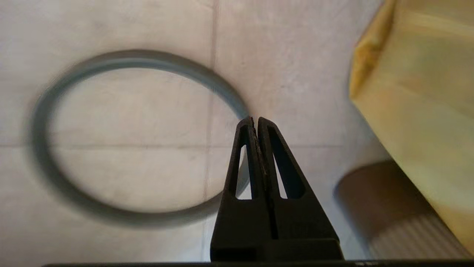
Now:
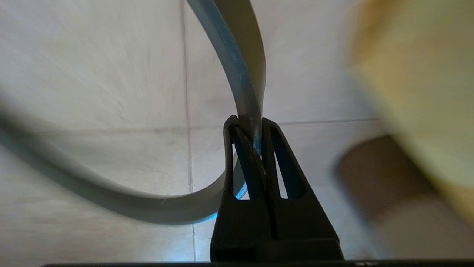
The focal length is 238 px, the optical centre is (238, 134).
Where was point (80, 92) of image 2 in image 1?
[122, 111]
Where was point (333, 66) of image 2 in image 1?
[337, 98]
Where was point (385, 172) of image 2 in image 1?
[383, 195]
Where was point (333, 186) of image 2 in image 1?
[336, 206]
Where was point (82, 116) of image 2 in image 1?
[120, 131]
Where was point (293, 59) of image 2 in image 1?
[303, 91]
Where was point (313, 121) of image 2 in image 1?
[318, 145]
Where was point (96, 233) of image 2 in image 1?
[114, 238]
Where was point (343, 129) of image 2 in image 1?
[346, 153]
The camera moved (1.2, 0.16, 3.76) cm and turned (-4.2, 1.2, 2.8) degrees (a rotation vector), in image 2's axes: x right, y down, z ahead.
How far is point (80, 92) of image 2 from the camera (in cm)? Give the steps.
Same point in image 1: (122, 111)
Lens distortion: small
Without the rotation = (122, 111) rotated by (4.2, -1.2, -2.8) degrees = (113, 99)
Disparity in x = 113 - 80 = 33 px
Pixels from centre = 113 - 238 = -125 px
Depth = (focal length × move right - pixels from centre × move ahead) / disparity = (238 × 1.2 - (-125) × 3.76) / 33 = (285.6 - (-470)) / 33 = 755.6 / 33 = 22.9 cm
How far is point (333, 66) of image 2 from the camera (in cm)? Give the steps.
Same point in image 1: (337, 98)
Lens distortion: small
Without the rotation = (337, 98) rotated by (4.2, -1.2, -2.8) degrees = (330, 76)
Disparity in y = 76 - 66 = 10 px
Pixels from centre = 76 - 134 = -58 px
Depth = (focal length × move down - pixels from centre × move ahead) / disparity = (238 × 0.16 - (-58) × 3.76) / 10 = (38.08 - (-218.08)) / 10 = 256.16 / 10 = 25.6 cm
